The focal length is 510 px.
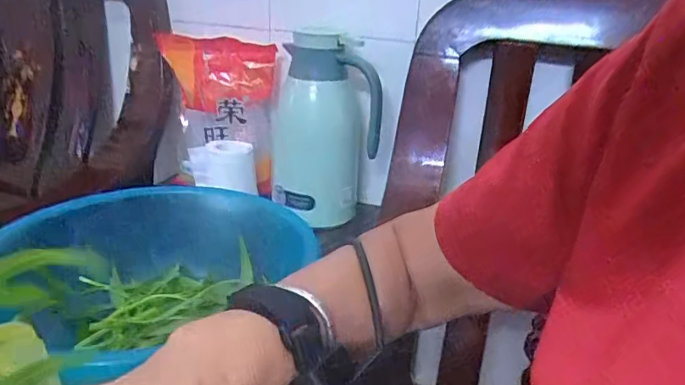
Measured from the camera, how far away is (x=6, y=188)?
1130mm

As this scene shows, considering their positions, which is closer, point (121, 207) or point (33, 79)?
point (121, 207)

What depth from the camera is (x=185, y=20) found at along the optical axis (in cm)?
88.9

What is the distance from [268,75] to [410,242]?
589 mm

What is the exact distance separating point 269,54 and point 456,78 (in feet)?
1.03

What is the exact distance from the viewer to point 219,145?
2.827 ft

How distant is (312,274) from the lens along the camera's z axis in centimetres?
33.8

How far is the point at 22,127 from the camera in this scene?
1050mm

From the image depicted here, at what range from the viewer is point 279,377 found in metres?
0.25

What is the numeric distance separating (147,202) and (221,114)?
303mm

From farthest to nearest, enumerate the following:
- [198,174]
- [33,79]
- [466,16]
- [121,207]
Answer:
[33,79] > [198,174] > [466,16] > [121,207]

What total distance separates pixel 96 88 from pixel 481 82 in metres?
0.72

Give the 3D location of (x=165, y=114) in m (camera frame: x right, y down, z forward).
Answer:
(-0.305, -0.134, 0.874)

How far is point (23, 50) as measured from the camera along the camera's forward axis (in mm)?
1041

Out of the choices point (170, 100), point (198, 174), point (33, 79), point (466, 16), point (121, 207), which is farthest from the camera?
point (33, 79)

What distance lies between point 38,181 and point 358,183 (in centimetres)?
70.6

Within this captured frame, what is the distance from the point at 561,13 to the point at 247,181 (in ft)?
1.90

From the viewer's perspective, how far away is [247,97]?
0.88 meters

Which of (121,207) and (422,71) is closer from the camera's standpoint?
(121,207)

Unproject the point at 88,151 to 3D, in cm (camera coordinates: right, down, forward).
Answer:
(-47.6, -7.7, 94.9)

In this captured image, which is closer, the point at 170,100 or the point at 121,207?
the point at 121,207

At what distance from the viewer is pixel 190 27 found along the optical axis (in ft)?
3.05
